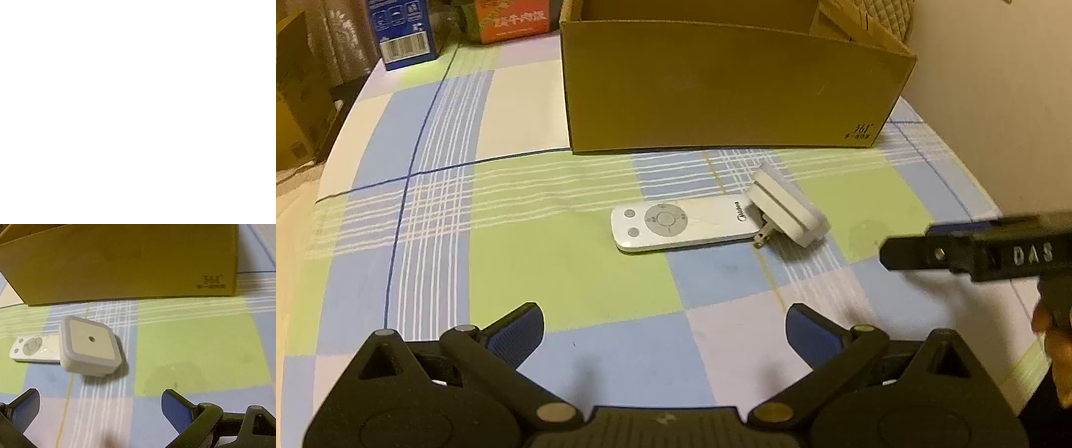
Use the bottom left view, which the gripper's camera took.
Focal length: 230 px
I need to know: is the plug-in night light at pixel (x=89, y=347) over 30 centimetres from the camera? Answer: No
Give me the depth of the spot at pixel (x=199, y=329). In centimetres, please. A rough figure will do. Number only. Answer: 27
Give me the depth of the spot at pixel (x=56, y=279). In centimetres, please. A rough figure will do. Number only. Answer: 30
From where this photo was taken, how far away is the spot at pixel (x=43, y=371)? In centimetres, please. A rough figure will do. Number only. Answer: 27
how far between the spot at pixel (x=215, y=350) and the plug-in night light at pixel (x=89, y=347)
In centimetres, please. A rough figure will do. Number only. Answer: 14
Tell me the distance between the camera and the spot at pixel (x=263, y=350). In centimetres, please. A rough figure will do. Number only. Answer: 23
Please tell me the depth of the spot at pixel (x=218, y=273) as seen from the camera. In centimetres, please. A rough figure will do. Number only. Answer: 26
